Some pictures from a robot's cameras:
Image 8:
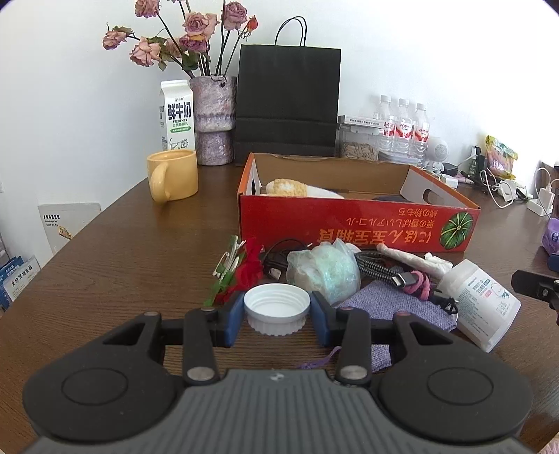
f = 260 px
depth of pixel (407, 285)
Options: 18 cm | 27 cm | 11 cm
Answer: 18 cm
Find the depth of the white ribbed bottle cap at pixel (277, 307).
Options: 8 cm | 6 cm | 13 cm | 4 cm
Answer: 13 cm
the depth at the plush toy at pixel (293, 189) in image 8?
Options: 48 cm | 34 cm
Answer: 34 cm
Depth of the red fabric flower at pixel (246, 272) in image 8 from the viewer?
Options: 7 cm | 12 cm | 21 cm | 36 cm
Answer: 21 cm
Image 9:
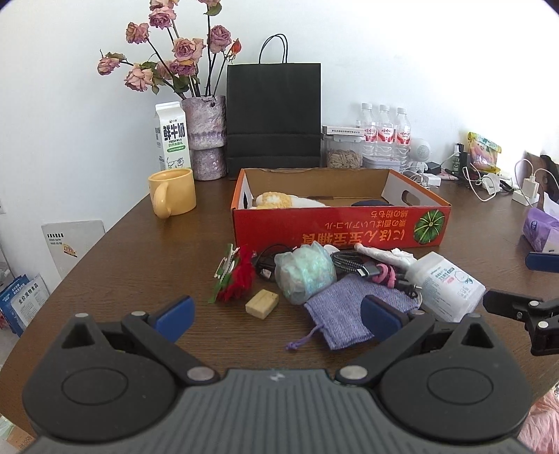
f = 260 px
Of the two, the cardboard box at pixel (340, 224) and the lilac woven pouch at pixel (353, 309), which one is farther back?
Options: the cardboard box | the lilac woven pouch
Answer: the cardboard box
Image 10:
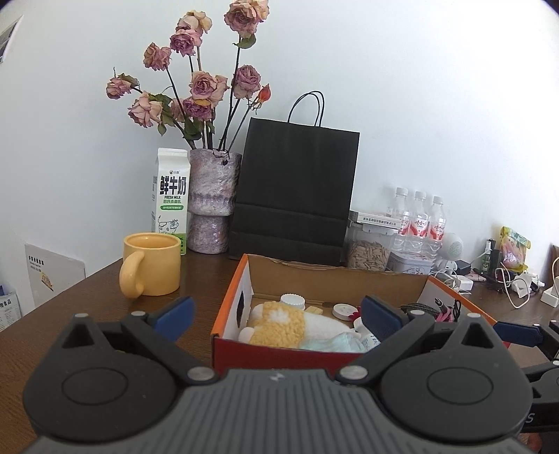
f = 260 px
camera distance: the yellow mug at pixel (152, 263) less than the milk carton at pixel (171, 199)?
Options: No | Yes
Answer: Yes
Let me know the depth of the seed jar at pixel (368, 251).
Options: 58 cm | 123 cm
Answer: 58 cm
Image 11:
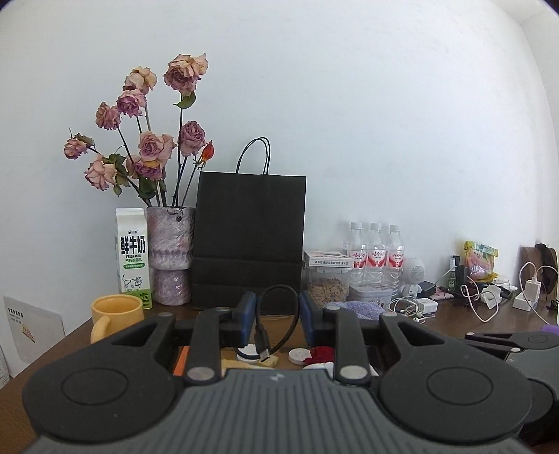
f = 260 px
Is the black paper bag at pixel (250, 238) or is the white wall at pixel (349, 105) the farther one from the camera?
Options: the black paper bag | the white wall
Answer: the white wall
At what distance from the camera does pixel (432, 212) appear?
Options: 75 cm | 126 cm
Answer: 75 cm
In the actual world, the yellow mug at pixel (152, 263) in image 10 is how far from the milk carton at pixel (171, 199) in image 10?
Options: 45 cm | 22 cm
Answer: 22 cm
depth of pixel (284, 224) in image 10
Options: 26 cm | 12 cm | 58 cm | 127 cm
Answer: 58 cm
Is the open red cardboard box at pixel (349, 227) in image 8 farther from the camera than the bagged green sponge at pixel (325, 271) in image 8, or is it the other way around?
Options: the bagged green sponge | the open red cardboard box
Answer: the open red cardboard box
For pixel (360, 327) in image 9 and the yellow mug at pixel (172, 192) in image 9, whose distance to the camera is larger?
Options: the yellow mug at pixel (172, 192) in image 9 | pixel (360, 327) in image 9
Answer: the yellow mug at pixel (172, 192) in image 9
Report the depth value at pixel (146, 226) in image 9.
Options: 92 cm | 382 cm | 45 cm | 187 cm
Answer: 45 cm
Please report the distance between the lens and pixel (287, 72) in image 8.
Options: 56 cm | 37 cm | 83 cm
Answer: 56 cm
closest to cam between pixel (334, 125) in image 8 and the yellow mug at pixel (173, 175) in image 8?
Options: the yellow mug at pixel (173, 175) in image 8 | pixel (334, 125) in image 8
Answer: the yellow mug at pixel (173, 175) in image 8
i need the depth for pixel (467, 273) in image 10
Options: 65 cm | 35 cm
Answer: 65 cm
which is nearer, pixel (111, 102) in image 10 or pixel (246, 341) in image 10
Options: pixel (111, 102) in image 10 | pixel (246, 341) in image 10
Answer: pixel (246, 341) in image 10
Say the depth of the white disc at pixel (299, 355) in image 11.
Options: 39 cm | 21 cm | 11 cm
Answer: 39 cm
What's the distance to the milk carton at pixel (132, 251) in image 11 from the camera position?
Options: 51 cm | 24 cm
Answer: 51 cm
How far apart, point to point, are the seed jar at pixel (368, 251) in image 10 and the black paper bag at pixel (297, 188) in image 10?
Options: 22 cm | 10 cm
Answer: 22 cm
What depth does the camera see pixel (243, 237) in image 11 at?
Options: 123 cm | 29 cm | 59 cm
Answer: 59 cm
